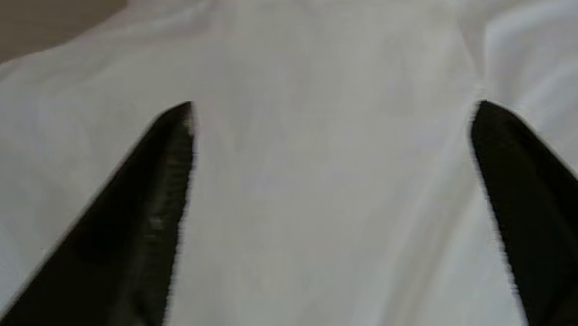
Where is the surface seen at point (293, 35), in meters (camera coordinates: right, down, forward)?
(0.002, -0.068, 0.267)

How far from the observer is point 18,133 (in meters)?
0.278

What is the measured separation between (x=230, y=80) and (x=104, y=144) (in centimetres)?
7.7

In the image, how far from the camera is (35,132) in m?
0.278

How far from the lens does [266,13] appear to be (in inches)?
10.33

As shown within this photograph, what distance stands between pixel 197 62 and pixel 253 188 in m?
0.073

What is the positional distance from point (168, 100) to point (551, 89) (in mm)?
229

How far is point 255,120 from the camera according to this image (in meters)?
0.262

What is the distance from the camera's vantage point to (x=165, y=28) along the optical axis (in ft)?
0.889

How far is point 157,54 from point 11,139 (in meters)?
0.095

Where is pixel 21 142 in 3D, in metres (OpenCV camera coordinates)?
(-0.148, -0.011, 0.277)

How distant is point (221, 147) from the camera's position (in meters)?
0.266

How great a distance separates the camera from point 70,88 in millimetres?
278

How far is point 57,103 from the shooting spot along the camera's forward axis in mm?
279

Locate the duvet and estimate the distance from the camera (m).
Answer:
(319, 47), 0.271 m
